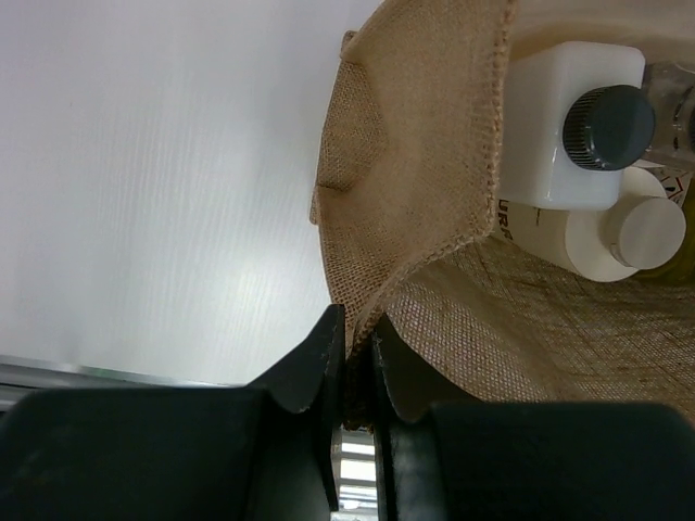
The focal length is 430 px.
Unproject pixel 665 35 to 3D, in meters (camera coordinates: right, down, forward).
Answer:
(0.144, -0.105, 0.194)

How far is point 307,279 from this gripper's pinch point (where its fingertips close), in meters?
0.22

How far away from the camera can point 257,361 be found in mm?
374

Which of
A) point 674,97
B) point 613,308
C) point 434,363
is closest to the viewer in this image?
point 434,363

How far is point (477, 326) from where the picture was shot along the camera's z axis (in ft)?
0.65

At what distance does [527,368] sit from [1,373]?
39.8 centimetres

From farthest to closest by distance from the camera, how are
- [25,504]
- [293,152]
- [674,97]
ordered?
[293,152] → [674,97] → [25,504]

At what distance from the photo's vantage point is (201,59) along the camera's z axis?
0.31 meters

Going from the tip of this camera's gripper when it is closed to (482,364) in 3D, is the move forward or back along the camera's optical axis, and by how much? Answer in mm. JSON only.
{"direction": "forward", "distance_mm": 35}

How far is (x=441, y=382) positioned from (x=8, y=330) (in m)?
0.39

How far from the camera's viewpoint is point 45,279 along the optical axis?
1.082ft

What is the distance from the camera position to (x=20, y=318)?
334 millimetres

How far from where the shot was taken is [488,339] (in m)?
0.20

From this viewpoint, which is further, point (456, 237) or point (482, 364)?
point (482, 364)

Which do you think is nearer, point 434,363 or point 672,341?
point 434,363

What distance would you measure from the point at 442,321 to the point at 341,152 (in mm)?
158

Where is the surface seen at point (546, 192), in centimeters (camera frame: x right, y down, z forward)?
(9.2, -3.2, 19.9)

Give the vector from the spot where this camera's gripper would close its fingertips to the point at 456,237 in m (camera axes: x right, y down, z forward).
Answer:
(0.028, -0.026, -0.029)

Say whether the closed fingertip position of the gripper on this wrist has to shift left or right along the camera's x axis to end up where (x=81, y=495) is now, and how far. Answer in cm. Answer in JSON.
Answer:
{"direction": "left", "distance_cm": 2.0}

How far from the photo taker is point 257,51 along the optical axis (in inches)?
12.26

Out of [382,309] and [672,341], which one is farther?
[672,341]

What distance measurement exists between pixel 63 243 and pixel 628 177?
392 mm

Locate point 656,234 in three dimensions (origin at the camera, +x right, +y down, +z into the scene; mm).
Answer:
(162, -14, 224)

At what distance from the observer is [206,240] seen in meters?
0.34

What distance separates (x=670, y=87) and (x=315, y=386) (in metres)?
0.22

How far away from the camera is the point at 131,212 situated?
0.33 meters

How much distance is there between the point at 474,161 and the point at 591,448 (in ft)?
0.32
